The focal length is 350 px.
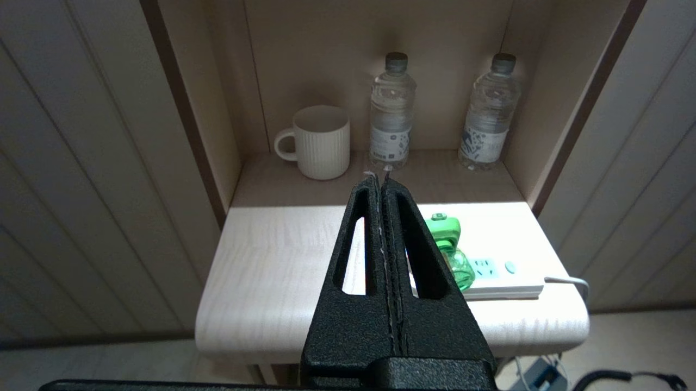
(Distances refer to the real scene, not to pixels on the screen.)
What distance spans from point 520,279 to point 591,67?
10.02 inches

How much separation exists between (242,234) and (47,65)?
0.322m

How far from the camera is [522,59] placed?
50.4cm

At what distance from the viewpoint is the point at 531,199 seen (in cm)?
52.8

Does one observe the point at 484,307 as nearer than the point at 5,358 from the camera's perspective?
Yes

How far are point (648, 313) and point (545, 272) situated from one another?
4.192 ft

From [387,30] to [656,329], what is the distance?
4.844 feet

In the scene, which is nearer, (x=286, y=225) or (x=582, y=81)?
(x=582, y=81)

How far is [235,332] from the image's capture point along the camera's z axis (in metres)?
0.417

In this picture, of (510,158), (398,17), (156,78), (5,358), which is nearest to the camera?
(156,78)

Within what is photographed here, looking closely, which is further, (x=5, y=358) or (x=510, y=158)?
(x=5, y=358)

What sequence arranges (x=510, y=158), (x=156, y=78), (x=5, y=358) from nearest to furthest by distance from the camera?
(x=156, y=78)
(x=510, y=158)
(x=5, y=358)

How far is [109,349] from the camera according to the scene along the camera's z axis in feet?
3.624

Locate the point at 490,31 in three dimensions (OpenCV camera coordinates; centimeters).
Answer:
(20.1, -23.9, 49.6)

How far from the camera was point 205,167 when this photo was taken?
1.434 feet

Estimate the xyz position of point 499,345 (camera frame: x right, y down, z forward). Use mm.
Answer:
(179, 174, 417)

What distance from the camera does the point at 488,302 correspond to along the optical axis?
423mm

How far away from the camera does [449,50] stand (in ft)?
1.689

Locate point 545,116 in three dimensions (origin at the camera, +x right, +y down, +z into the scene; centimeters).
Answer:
(27.2, -11.5, 48.4)

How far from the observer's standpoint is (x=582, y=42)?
0.403 meters

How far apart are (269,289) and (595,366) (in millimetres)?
1257

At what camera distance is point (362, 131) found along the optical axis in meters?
0.609

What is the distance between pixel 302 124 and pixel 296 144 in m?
0.037
